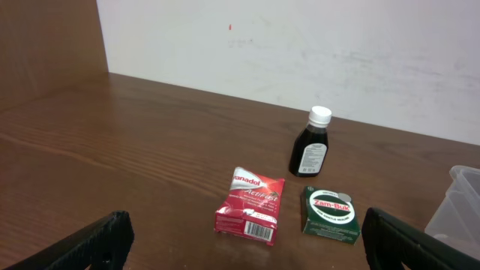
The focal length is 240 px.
depth of the green Zam-Buk box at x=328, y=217
Answer:
Approximately 11.3 inches
With respect to the gripper, is the green Zam-Buk box located on the left or on the right?
Answer:
Right
Does the white cap appear on the left or right relative to the tool tip?
Answer:
Right
How far should you strafe to line up with the red Panadol packet?
Answer:
0.3 inches right
